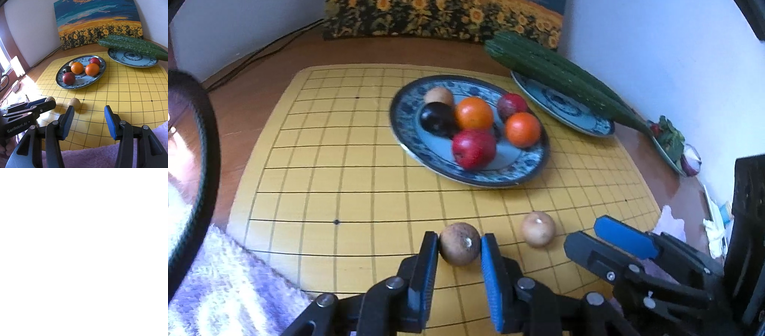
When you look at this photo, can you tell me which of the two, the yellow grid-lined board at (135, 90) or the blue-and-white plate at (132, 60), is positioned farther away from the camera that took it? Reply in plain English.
Between the yellow grid-lined board at (135, 90) and the blue-and-white plate at (132, 60), the object deeper in the scene is the blue-and-white plate.

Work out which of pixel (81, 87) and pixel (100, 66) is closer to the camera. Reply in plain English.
Looking at pixel (81, 87) and pixel (100, 66), what sits nearer the lens is pixel (81, 87).

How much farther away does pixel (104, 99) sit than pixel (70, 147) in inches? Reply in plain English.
Taking pixel (70, 147) as the reference, pixel (104, 99) is farther away by 2 inches.

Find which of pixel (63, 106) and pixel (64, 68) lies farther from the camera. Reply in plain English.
Comparing pixel (64, 68) and pixel (63, 106), the more distant object is pixel (64, 68).

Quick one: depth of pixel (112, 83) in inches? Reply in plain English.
From the viewpoint of this photo, pixel (112, 83) is 7 inches away.

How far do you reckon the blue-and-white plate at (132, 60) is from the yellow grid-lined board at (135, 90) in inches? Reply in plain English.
The distance of the blue-and-white plate at (132, 60) from the yellow grid-lined board at (135, 90) is about 4 inches.

